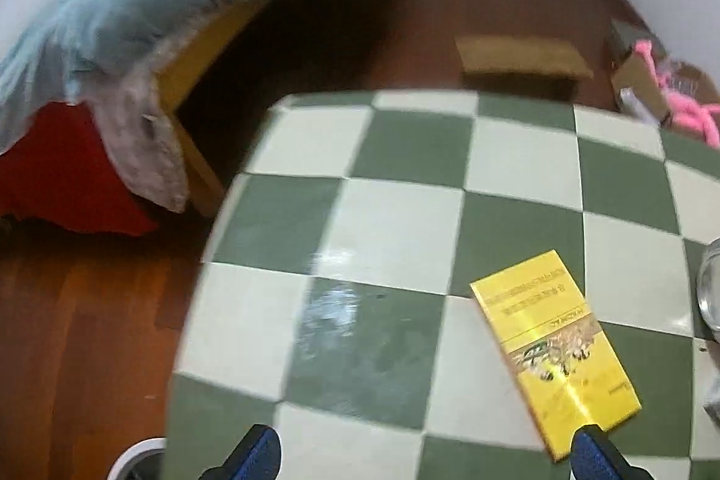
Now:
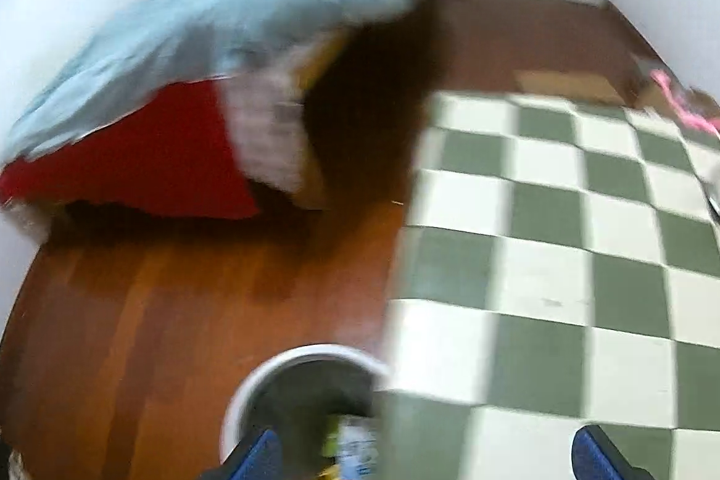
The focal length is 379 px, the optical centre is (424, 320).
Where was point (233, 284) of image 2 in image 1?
[139, 309]
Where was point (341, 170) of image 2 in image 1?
hidden
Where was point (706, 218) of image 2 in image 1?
[683, 327]
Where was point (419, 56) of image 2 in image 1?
[361, 21]
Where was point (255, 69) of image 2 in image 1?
[107, 84]
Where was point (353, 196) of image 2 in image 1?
hidden
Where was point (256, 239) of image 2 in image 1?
[161, 255]
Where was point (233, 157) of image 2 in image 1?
[116, 175]
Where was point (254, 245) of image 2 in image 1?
[159, 261]
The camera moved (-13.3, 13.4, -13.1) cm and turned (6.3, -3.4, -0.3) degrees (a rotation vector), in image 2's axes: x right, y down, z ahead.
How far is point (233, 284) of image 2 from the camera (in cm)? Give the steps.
Match in image 1: (139, 309)
Lens distortion: too large to triangulate
Depth by eye ≈ 84.2 cm
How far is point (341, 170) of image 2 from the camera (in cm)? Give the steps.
Match in image 1: hidden, so can't triangulate
Depth by eye ≈ 97.4 cm
